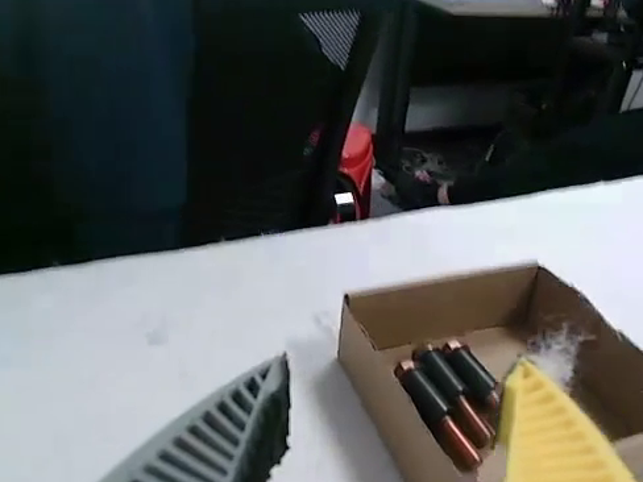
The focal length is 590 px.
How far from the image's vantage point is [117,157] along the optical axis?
0.441 m

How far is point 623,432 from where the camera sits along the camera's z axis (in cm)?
33.4

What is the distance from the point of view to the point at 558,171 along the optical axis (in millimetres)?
1695

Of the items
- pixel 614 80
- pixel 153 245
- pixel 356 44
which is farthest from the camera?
pixel 614 80

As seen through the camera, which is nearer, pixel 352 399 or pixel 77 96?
pixel 352 399

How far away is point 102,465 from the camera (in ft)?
0.971

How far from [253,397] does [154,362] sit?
10.21 inches

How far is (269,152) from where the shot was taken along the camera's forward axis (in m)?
0.653

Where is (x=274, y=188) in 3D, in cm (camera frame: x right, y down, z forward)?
(-5.6, -6.2, 70.9)

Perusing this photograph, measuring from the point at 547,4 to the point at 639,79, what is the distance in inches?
15.58

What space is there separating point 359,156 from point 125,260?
90.8 centimetres

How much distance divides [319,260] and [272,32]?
21.5cm

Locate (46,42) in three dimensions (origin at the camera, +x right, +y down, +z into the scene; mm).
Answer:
(-187, -135, 410)

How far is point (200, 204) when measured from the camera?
0.633 meters

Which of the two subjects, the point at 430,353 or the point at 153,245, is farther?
the point at 153,245

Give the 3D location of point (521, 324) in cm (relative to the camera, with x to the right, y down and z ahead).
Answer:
(13.6, 5.7, 40.4)

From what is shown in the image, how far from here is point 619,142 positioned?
62.10 inches

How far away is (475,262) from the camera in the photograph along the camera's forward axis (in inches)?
18.59

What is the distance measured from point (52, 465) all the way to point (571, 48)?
6.568 feet

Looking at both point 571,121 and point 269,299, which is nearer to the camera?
point 269,299

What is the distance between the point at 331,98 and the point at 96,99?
0.971 feet

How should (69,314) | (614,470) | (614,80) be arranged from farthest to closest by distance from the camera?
(614,80) → (69,314) → (614,470)

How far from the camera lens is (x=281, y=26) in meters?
0.526
